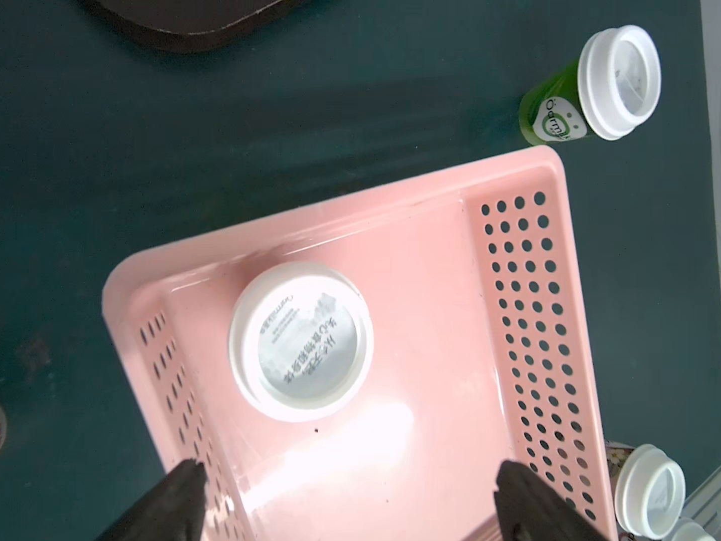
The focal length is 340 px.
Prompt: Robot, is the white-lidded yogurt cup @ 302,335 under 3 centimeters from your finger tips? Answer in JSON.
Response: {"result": false}

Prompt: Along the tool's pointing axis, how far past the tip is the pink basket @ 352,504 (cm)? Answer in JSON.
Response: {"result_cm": 9.6}

